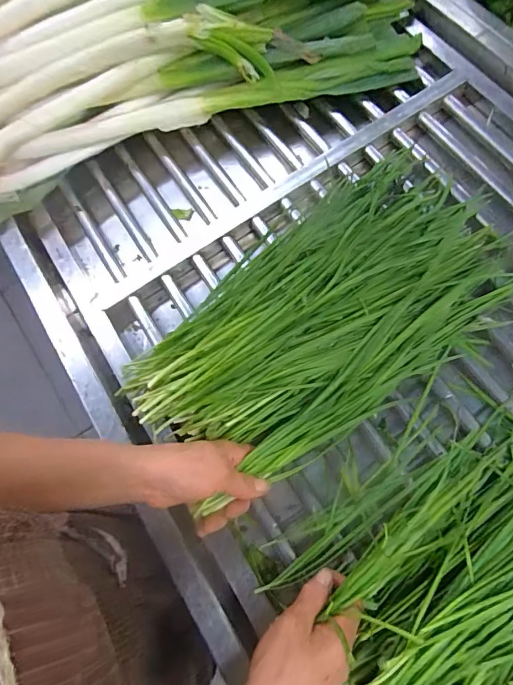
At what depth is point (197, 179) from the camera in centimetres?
66.4

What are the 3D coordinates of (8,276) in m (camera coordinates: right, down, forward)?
(-0.813, -0.218, 1.685)

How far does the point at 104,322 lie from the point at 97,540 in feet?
0.861

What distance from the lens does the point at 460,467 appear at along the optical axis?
1.322ft

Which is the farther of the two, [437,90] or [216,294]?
[437,90]

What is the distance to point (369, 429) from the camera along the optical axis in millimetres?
445

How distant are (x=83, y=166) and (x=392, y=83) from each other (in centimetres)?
46.9

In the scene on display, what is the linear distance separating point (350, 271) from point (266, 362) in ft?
0.452

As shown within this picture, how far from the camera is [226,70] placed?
635 mm

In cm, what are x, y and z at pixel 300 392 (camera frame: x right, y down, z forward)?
(5.5, 5.5, 45.0)

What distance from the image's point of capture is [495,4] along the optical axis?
60.7 centimetres

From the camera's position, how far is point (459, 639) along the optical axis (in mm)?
310

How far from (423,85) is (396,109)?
0.206ft

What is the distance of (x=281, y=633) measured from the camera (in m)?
0.315

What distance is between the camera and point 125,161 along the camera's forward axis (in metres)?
0.684

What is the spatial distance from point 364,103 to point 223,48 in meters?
0.204

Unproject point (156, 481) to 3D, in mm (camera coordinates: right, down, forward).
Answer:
(-74, 117, 374)

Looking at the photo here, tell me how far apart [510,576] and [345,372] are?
0.776 feet

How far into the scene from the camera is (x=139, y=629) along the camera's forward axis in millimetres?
468
